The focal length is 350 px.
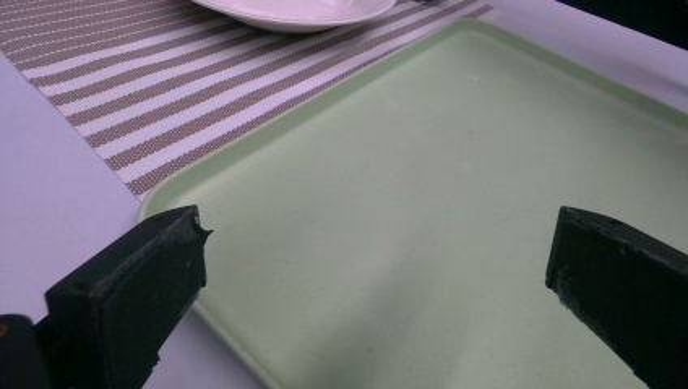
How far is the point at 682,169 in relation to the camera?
0.270 meters

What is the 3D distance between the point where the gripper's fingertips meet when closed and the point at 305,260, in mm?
71

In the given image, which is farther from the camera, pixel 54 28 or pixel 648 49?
pixel 648 49

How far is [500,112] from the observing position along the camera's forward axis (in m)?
0.281

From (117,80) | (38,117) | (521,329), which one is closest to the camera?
(521,329)

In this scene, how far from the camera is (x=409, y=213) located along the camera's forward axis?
202 mm

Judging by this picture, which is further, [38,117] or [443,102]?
[443,102]

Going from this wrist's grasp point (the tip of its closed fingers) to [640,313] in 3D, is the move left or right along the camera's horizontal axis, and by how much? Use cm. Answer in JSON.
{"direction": "right", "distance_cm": 4.8}

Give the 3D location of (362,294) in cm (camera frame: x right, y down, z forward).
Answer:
(0.9, 4.7, 16.7)

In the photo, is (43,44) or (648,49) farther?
(648,49)

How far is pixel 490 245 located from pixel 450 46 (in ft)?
0.736

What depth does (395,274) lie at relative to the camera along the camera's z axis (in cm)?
17.6

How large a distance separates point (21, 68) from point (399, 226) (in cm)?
26.7

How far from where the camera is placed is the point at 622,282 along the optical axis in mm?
71

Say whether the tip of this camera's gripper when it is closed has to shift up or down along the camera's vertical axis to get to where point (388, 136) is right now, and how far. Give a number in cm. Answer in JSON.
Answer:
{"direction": "up", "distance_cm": 4.7}

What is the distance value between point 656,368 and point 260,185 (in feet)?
0.568

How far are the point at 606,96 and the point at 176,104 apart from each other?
36.6cm

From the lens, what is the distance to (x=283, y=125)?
0.222 metres

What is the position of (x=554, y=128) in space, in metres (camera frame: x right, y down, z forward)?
(0.167, -0.053, 0.279)

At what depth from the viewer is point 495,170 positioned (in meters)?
0.237

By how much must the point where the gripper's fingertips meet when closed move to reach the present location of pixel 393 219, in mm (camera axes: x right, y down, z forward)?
(18, 6, 84)

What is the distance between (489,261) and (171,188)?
17.1cm

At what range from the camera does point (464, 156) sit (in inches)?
9.49

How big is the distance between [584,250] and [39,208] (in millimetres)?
225

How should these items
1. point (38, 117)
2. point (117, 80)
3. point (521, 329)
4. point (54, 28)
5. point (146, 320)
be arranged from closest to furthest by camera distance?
point (146, 320)
point (521, 329)
point (38, 117)
point (117, 80)
point (54, 28)

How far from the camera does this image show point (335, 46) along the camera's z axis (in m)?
0.309

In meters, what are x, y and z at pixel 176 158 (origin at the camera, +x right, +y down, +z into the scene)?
(-0.098, -0.021, 0.204)
